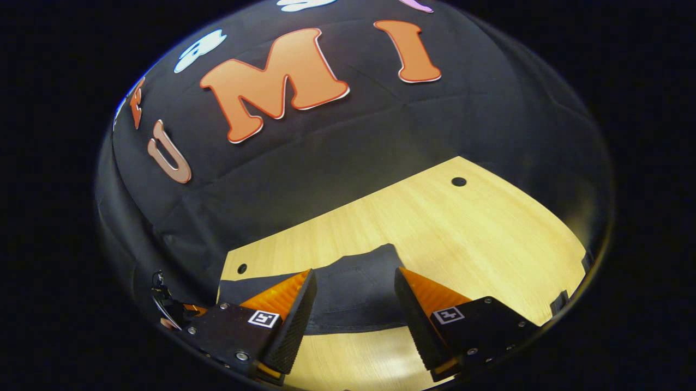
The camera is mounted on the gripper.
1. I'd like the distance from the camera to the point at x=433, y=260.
33.7 cm
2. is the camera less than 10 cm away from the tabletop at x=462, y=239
no
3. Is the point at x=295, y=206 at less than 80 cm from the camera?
yes
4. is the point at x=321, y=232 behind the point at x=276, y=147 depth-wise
yes
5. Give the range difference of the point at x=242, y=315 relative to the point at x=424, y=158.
-52.0 cm
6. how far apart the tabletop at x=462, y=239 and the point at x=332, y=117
48.6 cm
